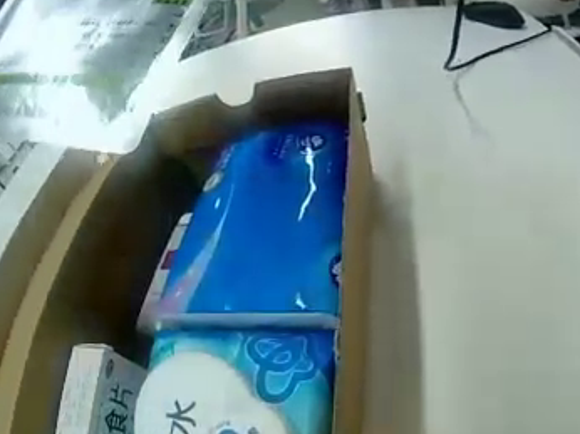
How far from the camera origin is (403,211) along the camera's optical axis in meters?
0.24

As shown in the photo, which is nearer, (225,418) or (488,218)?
(225,418)

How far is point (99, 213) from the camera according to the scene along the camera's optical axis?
19.8 centimetres

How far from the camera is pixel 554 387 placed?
0.433 feet

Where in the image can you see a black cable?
[455, 34]

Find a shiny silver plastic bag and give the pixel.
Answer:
(106, 14)

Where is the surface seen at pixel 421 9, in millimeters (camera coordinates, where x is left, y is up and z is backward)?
(-215, 392, -535)

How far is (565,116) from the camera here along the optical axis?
26.4cm

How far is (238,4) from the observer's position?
1903 mm

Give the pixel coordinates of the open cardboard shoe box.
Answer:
(354, 223)

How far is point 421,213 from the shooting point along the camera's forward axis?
0.768ft

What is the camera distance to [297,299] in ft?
0.46

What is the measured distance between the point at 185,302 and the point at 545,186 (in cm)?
25.4

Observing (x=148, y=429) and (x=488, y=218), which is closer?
(x=148, y=429)

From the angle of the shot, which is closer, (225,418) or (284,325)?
(225,418)

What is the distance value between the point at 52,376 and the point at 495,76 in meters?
0.47

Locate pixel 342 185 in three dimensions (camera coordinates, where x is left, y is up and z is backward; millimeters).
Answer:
(-26, 16, -176)

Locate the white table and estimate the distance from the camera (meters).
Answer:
[550,290], 0.168 meters

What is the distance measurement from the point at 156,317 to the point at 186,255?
36mm

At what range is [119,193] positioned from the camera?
0.704 ft

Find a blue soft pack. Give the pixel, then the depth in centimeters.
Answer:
[274, 215], 17.5 centimeters

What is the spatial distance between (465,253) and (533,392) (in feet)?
0.32
